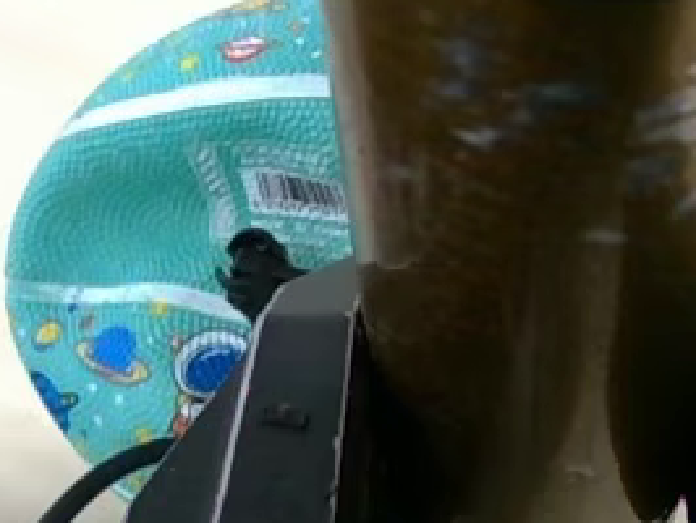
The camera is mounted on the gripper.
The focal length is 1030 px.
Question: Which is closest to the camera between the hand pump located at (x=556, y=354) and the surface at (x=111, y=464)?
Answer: The hand pump located at (x=556, y=354), I think.

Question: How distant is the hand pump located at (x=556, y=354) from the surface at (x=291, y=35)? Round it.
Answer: Close to 20 centimeters.

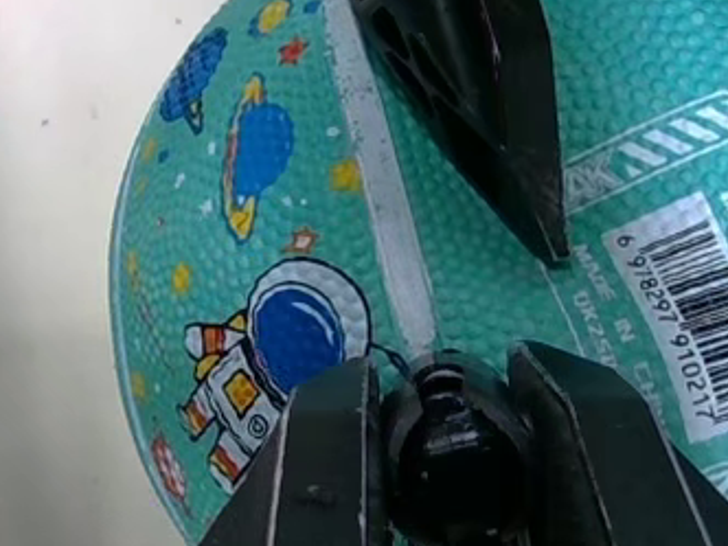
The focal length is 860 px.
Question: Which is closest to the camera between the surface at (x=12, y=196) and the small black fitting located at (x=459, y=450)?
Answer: The small black fitting located at (x=459, y=450), I think.

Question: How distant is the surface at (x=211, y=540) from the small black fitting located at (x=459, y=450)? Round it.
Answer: Close to 3 centimeters.

